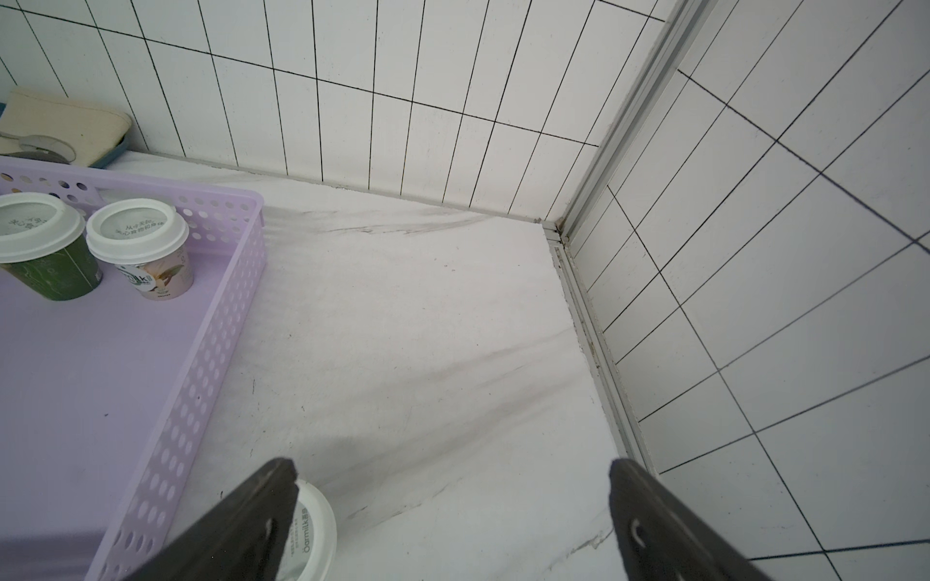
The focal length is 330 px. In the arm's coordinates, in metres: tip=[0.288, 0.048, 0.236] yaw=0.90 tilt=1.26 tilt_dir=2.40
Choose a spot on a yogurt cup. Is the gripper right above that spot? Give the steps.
Yogurt cup: pixel (137, 231)
Going straight down, the gripper lands at: (390, 575)
Error right in the image ≈ -0.274 m
Error up in the image ≈ 0.218 m
Image right, in the arm's axes = (cos(yaw), sin(yaw)) = (cos(0.90), sin(0.90)) = (0.622, 0.783)
Image up, in the arm's axes = (-sin(yaw), cos(yaw)) = (-0.783, 0.622)
Move = error right × image right + error up × image up = -0.274 × (0.622, 0.783) + 0.218 × (-0.783, 0.622) = (-0.341, -0.079) m
New position = tip + move = (0.288, 0.048) + (-0.341, -0.079) = (-0.053, -0.031) m
Length of the move = √((-0.341)² + (-0.079)²) = 0.350 m
Lined up (within 0.02 m)? 0.350 ≥ 0.02, so no
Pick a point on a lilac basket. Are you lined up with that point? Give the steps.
Lilac basket: pixel (114, 364)
Going straight down, the gripper lands at: (390, 575)
Error right in the image ≈ -0.268 m
Error up in the image ≈ 0.131 m
Image right, in the arm's axes = (cos(yaw), sin(yaw)) = (cos(0.90), sin(0.90)) = (0.622, 0.783)
Image up, in the arm's axes = (-sin(yaw), cos(yaw)) = (-0.783, 0.622)
Move = error right × image right + error up × image up = -0.268 × (0.622, 0.783) + 0.131 × (-0.783, 0.622) = (-0.269, -0.128) m
New position = tip + move = (0.288, 0.048) + (-0.269, -0.128) = (0.019, -0.080) m
Length of the move = √((-0.269)² + (-0.128)²) = 0.298 m
Lined up (within 0.02 m)? 0.298 ≥ 0.02, so no
